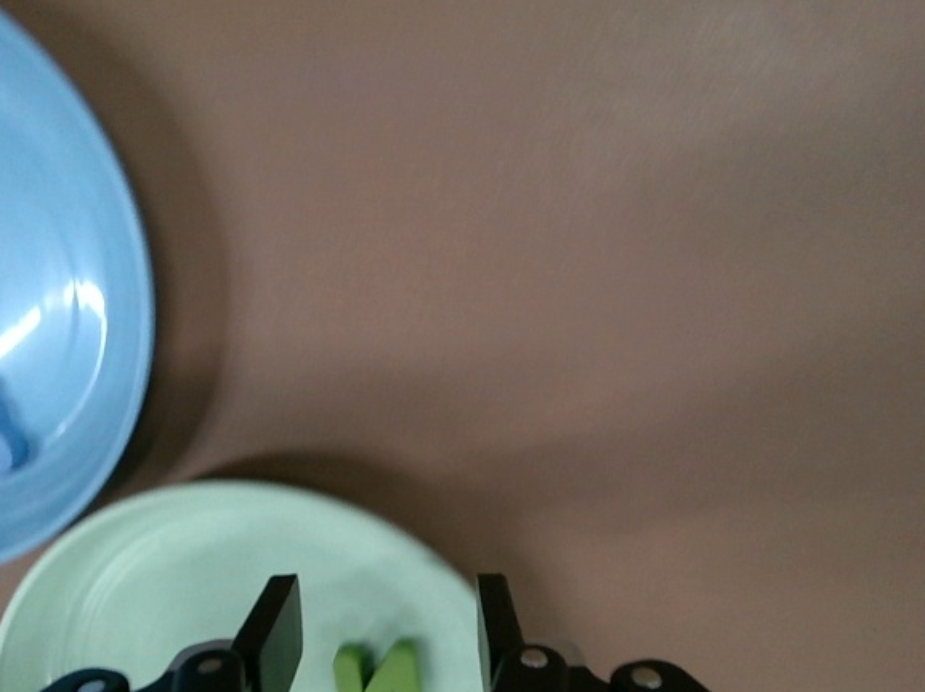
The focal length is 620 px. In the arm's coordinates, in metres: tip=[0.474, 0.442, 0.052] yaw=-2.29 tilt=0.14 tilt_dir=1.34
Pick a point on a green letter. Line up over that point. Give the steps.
Green letter: pixel (395, 679)
Where the gripper would land: (405, 549)
Error right in the image ≈ -0.007 m
Error up in the image ≈ -0.058 m
Image right, in the arm's axes = (cos(yaw), sin(yaw)) = (cos(-2.29), sin(-2.29)) = (-0.659, -0.752)
Image up, in the arm's axes = (-sin(yaw), cos(yaw)) = (0.752, -0.659)
Move = error right × image right + error up × image up = -0.007 × (-0.659, -0.752) + (-0.058) × (0.752, -0.659) = (-0.039, 0.043) m
New position = tip + move = (0.474, 0.442) + (-0.039, 0.043) = (0.435, 0.485) m
Length of the move = √((-0.039)² + 0.043²) = 0.058 m
Lined up already (within 0.02 m)? 0.058 ≥ 0.02, so no
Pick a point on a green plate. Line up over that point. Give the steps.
Green plate: pixel (162, 574)
Where the gripper would land: (405, 549)
Error right in the image ≈ -0.094 m
Error up in the image ≈ -0.024 m
Image right, in the arm's axes = (cos(yaw), sin(yaw)) = (cos(-2.29), sin(-2.29)) = (-0.659, -0.752)
Image up, in the arm's axes = (-sin(yaw), cos(yaw)) = (0.752, -0.659)
Move = error right × image right + error up × image up = -0.094 × (-0.659, -0.752) + (-0.024) × (0.752, -0.659) = (0.044, 0.087) m
New position = tip + move = (0.474, 0.442) + (0.044, 0.087) = (0.518, 0.529) m
Length of the move = √(0.044² + 0.087²) = 0.097 m
Lined up already (within 0.02 m)? 0.097 ≥ 0.02, so no
